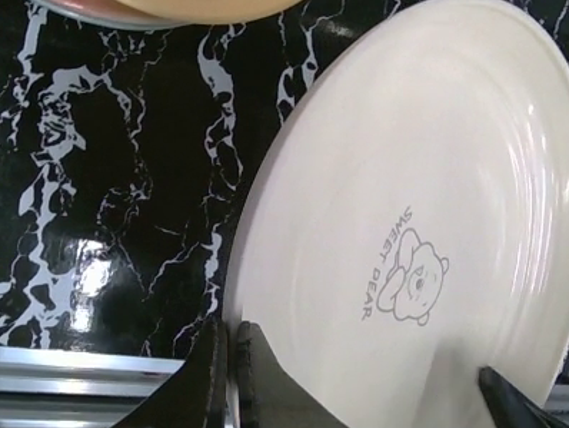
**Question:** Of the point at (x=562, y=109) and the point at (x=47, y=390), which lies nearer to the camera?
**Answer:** The nearer one is the point at (x=562, y=109).

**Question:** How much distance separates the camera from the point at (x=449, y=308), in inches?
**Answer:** Estimated at 9.4 inches.

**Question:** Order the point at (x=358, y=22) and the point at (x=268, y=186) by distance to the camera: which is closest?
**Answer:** The point at (x=268, y=186), it seems.

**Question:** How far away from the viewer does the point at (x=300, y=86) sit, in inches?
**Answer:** Approximately 14.0 inches.

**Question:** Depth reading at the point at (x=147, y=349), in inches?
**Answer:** 13.3 inches from the camera.

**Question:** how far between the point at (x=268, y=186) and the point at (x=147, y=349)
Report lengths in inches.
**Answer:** They're about 8.9 inches apart.

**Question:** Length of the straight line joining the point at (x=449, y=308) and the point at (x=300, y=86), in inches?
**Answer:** I'd say 7.0 inches.

